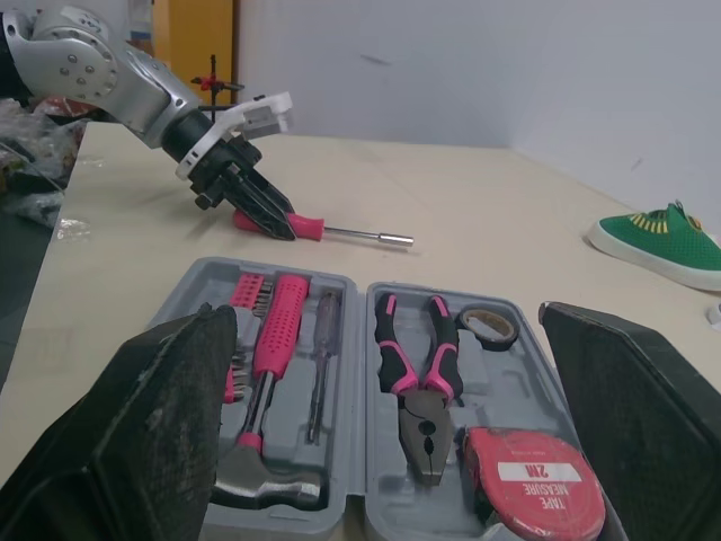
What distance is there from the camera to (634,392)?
6.7cm

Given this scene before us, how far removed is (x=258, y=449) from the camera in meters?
0.21

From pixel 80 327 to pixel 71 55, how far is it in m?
0.20

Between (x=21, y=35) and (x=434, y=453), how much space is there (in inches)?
15.07

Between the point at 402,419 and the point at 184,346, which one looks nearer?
the point at 184,346

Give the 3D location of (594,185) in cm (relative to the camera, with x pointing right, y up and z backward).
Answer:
(40.8, 15.1, -77.8)

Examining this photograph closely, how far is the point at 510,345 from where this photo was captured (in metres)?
0.31

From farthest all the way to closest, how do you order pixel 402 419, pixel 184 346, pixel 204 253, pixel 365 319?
pixel 204 253 > pixel 365 319 > pixel 402 419 > pixel 184 346

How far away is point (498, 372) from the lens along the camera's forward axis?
0.29m

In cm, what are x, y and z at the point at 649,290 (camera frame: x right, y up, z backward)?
(30.5, -2.1, -46.8)

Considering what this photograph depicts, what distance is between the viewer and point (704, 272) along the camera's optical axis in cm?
47.9

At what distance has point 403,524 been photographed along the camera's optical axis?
0.618 ft

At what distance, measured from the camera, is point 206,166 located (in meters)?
0.38

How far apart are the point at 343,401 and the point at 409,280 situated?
0.596 ft

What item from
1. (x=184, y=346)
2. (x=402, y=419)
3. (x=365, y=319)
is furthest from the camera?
(x=365, y=319)

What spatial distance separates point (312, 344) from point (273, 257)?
0.13m

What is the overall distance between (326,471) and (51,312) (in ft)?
0.72

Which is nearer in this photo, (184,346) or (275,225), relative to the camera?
(184,346)

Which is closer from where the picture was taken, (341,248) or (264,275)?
(264,275)

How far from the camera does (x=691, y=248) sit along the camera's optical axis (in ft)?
1.61

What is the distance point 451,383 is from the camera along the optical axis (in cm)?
26.0

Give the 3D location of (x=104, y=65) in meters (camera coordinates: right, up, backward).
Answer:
(-0.193, 0.153, -0.328)

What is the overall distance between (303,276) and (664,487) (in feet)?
0.94
